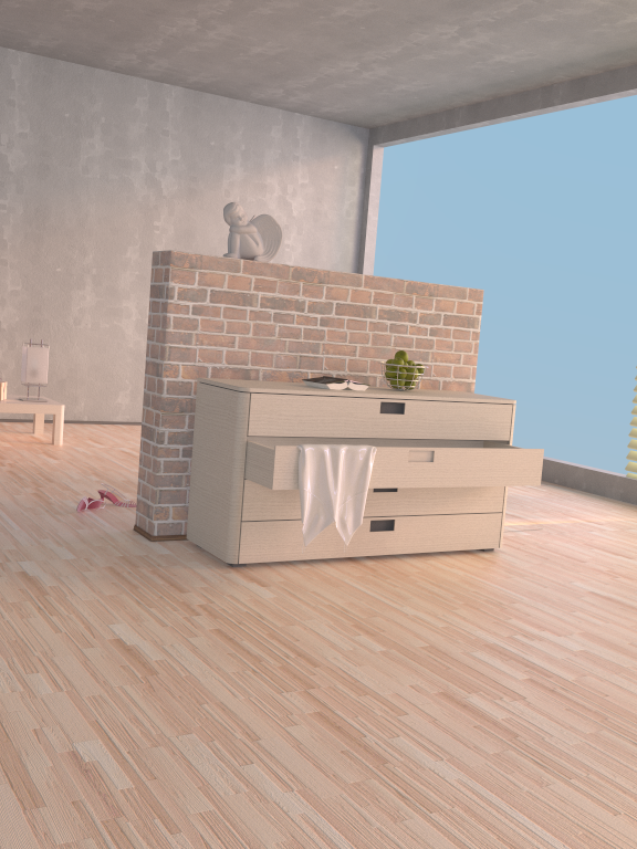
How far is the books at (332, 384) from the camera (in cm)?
361.2
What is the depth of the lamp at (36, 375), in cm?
592.8
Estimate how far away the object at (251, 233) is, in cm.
375.0
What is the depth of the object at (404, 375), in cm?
384.1
